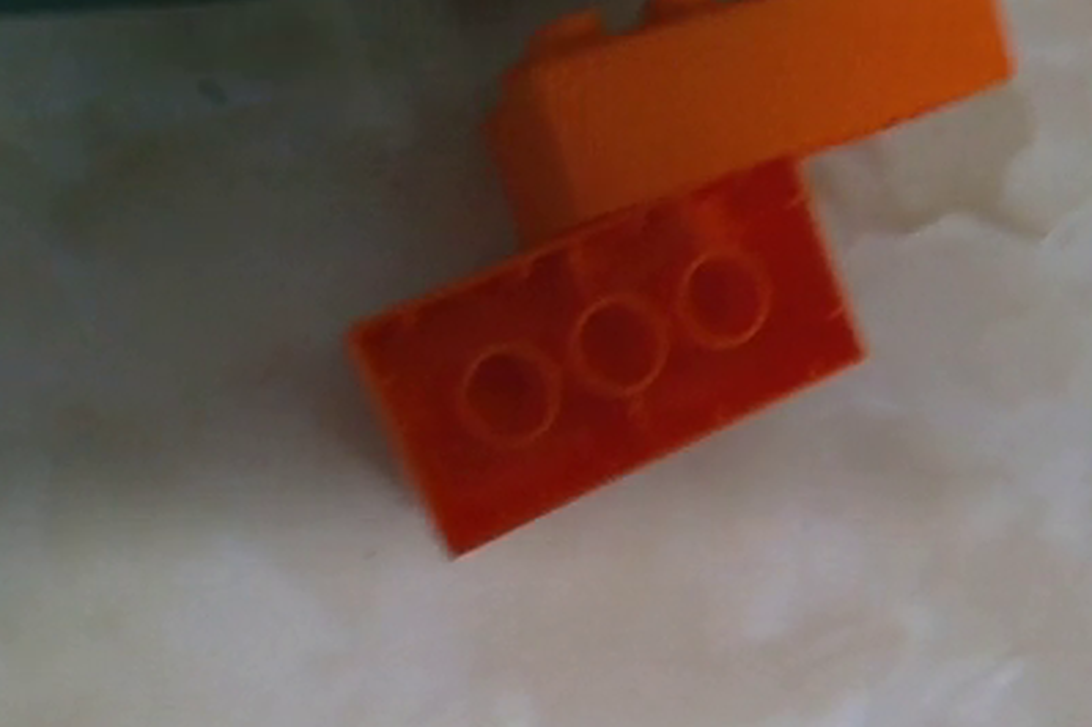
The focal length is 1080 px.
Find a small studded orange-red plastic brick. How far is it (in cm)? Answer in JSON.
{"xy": [544, 377], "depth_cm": 13.9}
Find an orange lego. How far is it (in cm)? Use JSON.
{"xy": [827, 56], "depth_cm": 13.3}
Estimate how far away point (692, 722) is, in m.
0.172
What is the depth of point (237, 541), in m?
0.151
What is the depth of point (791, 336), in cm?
14.7
